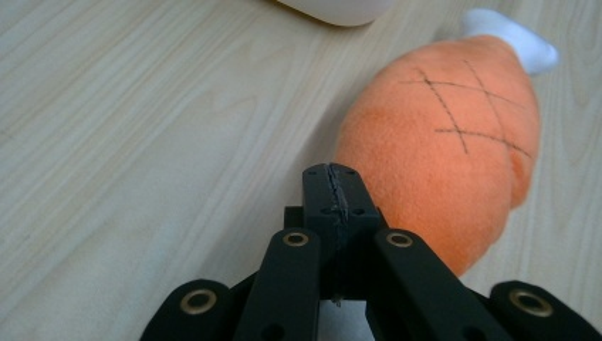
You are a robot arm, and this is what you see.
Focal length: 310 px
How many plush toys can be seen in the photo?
One plush toy
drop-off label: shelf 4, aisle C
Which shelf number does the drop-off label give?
The drop-off label gives shelf 4.
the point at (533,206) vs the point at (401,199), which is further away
Looks like the point at (533,206).
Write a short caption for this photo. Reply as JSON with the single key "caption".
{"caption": "A black gripper beside an orange plush drumstick on a pale wood-grain surface"}
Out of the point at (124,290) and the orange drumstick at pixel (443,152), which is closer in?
The orange drumstick at pixel (443,152) is closer to the camera.
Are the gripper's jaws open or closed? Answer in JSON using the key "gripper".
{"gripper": "closed"}
